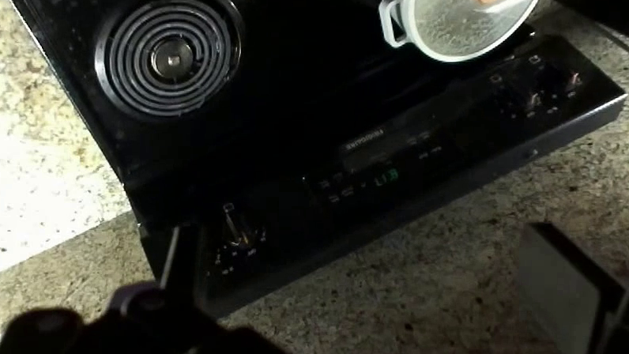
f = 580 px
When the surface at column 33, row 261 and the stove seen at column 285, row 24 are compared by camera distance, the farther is the surface at column 33, row 261.
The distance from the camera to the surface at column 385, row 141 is one hundred two centimetres.
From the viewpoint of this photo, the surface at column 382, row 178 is ninety-seven centimetres away.
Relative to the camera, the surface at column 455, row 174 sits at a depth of ninety-six centimetres.
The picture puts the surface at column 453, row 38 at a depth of ninety-three centimetres.
